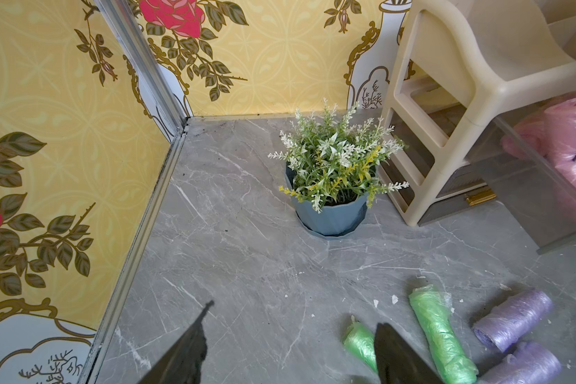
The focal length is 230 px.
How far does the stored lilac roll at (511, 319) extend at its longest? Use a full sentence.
Tip to tip, the stored lilac roll at (511, 319) measures about 10.2 cm.
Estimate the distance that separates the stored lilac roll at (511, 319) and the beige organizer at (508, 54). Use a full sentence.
Measured in 3D, the distance from the stored lilac roll at (511, 319) to the beige organizer at (508, 54) is 30.6 cm.
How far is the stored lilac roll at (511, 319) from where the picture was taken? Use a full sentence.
The depth of the stored lilac roll at (511, 319) is 30.4 cm.
